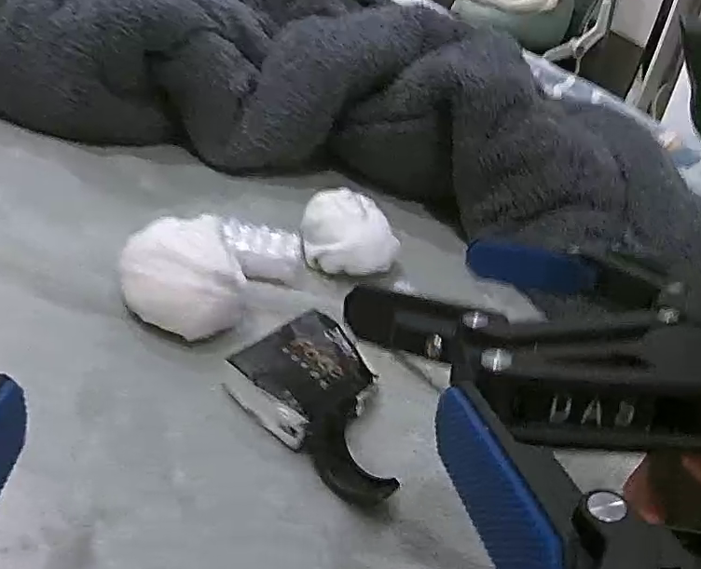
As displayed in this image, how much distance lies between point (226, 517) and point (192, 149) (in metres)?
0.344

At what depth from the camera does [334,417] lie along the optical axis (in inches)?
10.53

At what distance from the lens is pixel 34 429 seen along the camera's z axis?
219mm

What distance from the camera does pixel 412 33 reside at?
0.477m

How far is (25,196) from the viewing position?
340 mm

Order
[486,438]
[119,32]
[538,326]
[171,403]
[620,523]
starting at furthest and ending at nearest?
[119,32]
[171,403]
[538,326]
[486,438]
[620,523]

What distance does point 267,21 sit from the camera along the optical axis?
0.539 m

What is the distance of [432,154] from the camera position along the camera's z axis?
47.8 centimetres

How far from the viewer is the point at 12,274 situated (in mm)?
285

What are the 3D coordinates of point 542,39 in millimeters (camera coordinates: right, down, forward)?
(685, -796, 1747)

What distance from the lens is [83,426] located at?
22.9 centimetres

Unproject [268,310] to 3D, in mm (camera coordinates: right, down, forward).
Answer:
(-48, 15, 334)

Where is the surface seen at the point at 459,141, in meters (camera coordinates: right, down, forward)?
(0.091, -0.114, 0.452)

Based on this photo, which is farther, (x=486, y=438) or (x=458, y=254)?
(x=458, y=254)

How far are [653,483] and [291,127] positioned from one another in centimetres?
37.6

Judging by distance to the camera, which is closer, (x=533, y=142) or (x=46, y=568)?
(x=46, y=568)

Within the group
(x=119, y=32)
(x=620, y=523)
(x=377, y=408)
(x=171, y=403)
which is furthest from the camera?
(x=119, y=32)

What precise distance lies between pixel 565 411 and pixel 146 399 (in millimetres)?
197

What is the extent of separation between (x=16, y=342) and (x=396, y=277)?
0.851ft

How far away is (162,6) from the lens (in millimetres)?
371

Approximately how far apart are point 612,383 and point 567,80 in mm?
1245

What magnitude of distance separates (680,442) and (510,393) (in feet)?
0.150

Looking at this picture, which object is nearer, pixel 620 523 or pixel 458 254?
pixel 620 523
